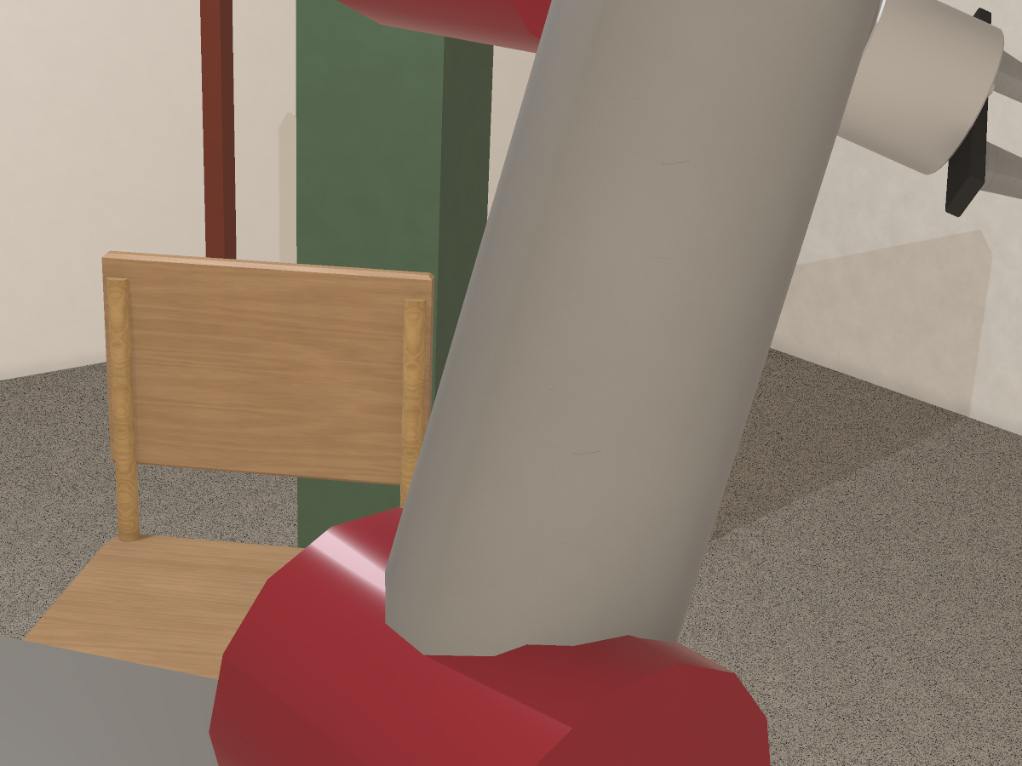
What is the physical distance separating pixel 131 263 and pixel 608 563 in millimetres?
1658

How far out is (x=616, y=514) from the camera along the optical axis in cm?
38.7

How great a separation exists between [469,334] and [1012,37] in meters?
3.68

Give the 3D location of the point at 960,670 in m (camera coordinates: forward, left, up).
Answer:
(2.779, -0.801, -0.513)

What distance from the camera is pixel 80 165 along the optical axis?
3.99 m

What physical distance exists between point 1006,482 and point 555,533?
11.340ft

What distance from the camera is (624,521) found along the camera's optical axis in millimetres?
389

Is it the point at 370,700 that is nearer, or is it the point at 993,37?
the point at 370,700

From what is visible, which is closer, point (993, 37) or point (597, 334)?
point (597, 334)

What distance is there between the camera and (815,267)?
4.38m

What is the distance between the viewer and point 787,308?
176.76 inches

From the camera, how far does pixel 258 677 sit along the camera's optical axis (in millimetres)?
427

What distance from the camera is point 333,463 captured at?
2015 mm

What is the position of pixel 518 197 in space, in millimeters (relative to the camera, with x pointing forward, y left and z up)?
(398, -2, 48)

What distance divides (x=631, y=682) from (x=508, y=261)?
109mm

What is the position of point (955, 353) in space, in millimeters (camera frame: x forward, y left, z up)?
(4061, -1158, 77)

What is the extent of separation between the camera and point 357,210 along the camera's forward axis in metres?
2.83

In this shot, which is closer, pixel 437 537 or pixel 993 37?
pixel 437 537

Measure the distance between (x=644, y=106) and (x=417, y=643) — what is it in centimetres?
14.7

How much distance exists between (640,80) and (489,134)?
8.724ft

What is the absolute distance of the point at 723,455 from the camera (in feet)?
1.33
